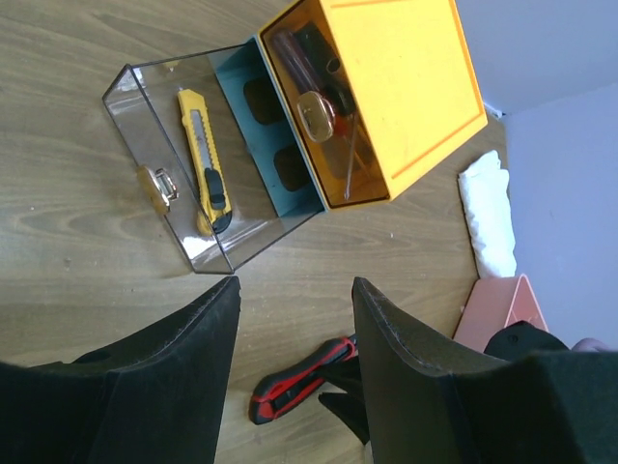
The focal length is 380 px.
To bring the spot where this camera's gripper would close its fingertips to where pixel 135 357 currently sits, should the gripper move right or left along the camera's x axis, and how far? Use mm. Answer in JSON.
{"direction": "left", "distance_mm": 28}

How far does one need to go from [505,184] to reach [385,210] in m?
0.39

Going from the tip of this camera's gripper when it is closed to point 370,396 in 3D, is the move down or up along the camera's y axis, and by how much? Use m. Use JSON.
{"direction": "down", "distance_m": 0.026}

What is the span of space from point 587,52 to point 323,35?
64.4cm

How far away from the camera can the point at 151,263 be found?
0.31 meters

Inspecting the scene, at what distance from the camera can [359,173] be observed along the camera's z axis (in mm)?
312

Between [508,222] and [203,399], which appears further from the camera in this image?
[508,222]

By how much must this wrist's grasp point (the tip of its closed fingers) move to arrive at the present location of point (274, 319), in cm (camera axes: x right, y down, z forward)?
(-3.2, 6.7, 24.4)

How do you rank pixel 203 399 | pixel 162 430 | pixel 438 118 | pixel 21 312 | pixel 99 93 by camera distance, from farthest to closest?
pixel 438 118, pixel 99 93, pixel 21 312, pixel 203 399, pixel 162 430

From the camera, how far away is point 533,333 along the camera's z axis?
27.4cm

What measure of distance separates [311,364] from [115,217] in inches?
9.65

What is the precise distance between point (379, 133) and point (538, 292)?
0.77 metres

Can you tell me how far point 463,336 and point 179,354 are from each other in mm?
631

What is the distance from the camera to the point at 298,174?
42.2 centimetres

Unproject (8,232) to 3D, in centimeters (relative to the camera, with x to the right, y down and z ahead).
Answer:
(-20.3, -0.3, 25.0)

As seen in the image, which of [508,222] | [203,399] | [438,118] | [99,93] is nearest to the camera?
[203,399]

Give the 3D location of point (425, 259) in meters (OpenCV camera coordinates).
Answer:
(0.182, 0.036, 0.604)

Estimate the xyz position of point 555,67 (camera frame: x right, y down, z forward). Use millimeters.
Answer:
(467, -324, 715)

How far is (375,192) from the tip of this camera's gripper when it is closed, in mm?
179

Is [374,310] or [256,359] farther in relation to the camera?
[256,359]

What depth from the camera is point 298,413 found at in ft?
1.33

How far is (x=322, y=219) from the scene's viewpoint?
1.485ft

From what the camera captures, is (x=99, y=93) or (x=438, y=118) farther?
(x=438, y=118)

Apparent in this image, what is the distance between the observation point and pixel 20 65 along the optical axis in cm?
26.2

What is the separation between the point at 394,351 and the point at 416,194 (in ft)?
1.81

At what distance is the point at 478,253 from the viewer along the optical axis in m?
0.71

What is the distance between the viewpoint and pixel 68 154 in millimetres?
277
